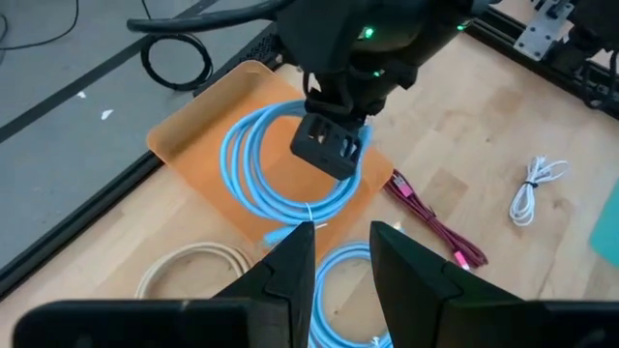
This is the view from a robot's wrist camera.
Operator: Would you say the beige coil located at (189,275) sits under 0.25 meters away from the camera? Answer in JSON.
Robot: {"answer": false}
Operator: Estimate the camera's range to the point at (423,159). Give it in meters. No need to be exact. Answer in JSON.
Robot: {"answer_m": 0.47}
